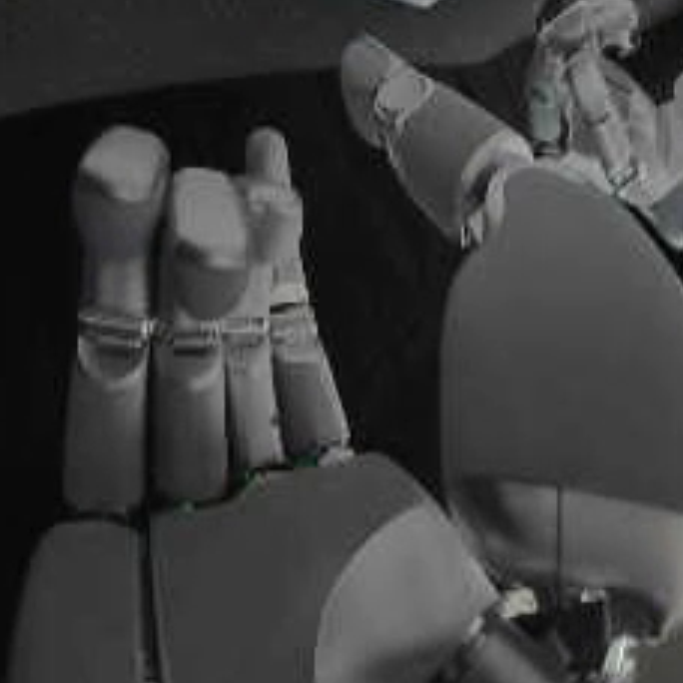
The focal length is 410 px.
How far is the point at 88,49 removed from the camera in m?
0.172

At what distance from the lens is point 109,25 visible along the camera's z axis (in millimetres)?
164

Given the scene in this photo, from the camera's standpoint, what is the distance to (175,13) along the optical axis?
18.4 centimetres

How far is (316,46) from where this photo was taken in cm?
32.3

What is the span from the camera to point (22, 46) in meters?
0.139

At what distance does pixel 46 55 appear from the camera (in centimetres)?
15.6

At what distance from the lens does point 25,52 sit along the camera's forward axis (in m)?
0.144

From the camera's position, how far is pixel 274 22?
0.247 meters

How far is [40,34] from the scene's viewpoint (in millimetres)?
140
